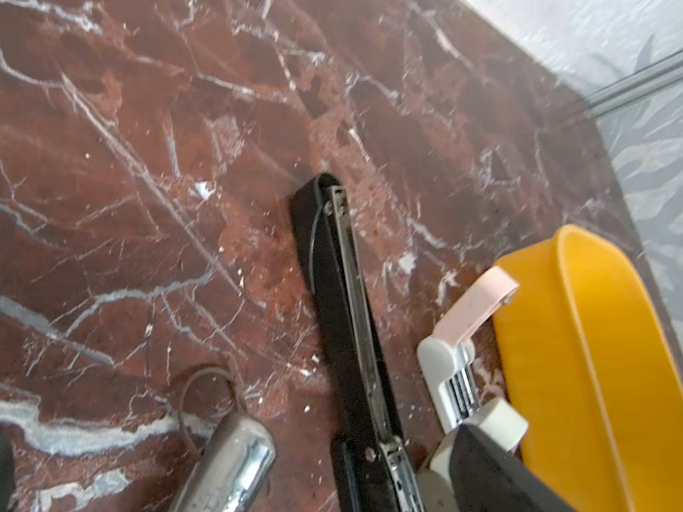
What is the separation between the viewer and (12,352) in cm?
15.3

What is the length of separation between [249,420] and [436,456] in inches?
5.42

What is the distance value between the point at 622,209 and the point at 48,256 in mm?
806

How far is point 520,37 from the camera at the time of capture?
0.729 metres

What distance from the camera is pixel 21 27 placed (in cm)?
17.9

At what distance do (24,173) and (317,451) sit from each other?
0.197 metres

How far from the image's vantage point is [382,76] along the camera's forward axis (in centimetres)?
41.1

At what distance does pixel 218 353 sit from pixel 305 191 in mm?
105

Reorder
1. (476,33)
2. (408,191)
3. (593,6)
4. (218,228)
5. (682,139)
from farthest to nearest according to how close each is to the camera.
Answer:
(682,139) > (593,6) > (476,33) > (408,191) > (218,228)

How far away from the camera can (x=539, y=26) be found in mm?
719

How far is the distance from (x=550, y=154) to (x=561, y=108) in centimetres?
14.1

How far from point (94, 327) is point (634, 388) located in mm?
464

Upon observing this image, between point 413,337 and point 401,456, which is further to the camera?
point 413,337

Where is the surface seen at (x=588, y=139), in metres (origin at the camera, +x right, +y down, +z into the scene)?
(0.364, -0.174, 0.784)

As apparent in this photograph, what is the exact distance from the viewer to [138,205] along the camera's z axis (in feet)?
0.675

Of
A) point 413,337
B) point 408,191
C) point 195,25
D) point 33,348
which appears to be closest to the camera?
point 33,348

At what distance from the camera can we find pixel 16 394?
151 millimetres

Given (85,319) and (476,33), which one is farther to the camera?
(476,33)

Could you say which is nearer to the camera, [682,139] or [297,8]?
[297,8]

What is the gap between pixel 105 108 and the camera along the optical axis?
203 millimetres

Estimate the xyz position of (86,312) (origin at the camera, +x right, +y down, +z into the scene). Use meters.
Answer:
(-0.110, 0.024, 0.177)

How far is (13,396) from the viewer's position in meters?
0.151

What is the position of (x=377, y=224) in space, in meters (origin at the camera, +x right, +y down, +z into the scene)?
(0.023, -0.023, 0.344)
